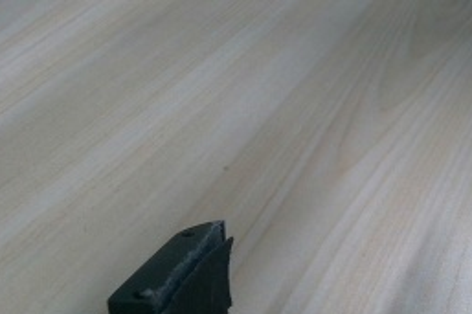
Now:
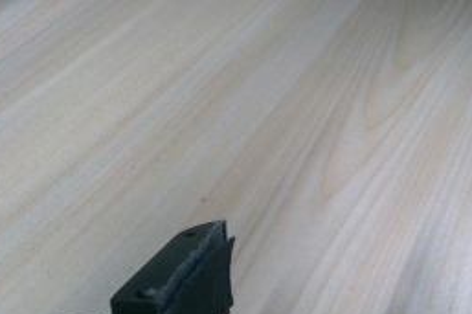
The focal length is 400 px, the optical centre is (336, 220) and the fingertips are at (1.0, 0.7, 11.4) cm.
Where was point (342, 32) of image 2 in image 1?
[361, 20]
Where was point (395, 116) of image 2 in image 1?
[409, 99]
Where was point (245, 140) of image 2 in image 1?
[265, 118]
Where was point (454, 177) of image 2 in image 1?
[463, 158]
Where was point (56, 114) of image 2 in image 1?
[75, 100]
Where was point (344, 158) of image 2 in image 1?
[359, 137]
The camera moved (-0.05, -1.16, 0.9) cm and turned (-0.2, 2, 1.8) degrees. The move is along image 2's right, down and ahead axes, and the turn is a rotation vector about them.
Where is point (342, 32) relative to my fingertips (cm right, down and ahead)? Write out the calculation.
In image 1: (361, 20)
Lens distortion: small
Corrected for the turn = (361, 20) rotated by (0.2, -2, -1.8) degrees = (341, 18)
Parallax in y = 18 - 32 = -14 px
Pixels from centre = 18 - 220 = -202 px
Depth = (focal length * move down - pixels from centre * move ahead) / parallax = (400 * (-1.16) - (-202) * 0.9) / (-14) = (-464 - (-181.8)) / (-14) = -282.2 / (-14) = 20.2 cm
Right of the camera = (x - centre x) * depth / focal length = (342 - 336) * 20.2 / 400 = 0.3 cm
Down from the camera = (y - centre y) * depth / focal length = (32 - 220) * 20.2 / 400 = -9.5 cm
From the fingertips = (right, down, depth) - fingertips = (0.3, -9.5, 20.2) - (1.0, 0.7, 11.4) = (-0.7, -10.2, 8.8) cm
Would the fingertips close on that exact spot? no
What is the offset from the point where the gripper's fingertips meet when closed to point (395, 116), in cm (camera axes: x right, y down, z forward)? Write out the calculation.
In image 1: (409, 99)
Lens distortion: small
Corrected for the turn = (409, 99) rotated by (0.2, -2, -1.8) degrees = (391, 96)
Parallax in y = 96 - 116 = -20 px
Pixels from centre = 96 - 220 = -124 px
Depth = (focal length * move down - pixels from centre * move ahead) / parallax = (400 * (-1.16) - (-124) * 0.9) / (-20) = (-464 - (-111.6)) / (-20) = -352.4 / (-20) = 17.6 cm
Right of the camera = (x - centre x) * depth / focal length = (395 - 336) * 17.6 / 400 = 2.6 cm
Down from the camera = (y - centre y) * depth / focal length = (116 - 220) * 17.6 / 400 = -4.6 cm
From the fingertips = (right, down, depth) - fingertips = (2.6, -4.6, 17.6) - (1.0, 0.7, 11.4) = (1.6, -5.3, 6.2) cm
Would the fingertips close on that exact spot? no
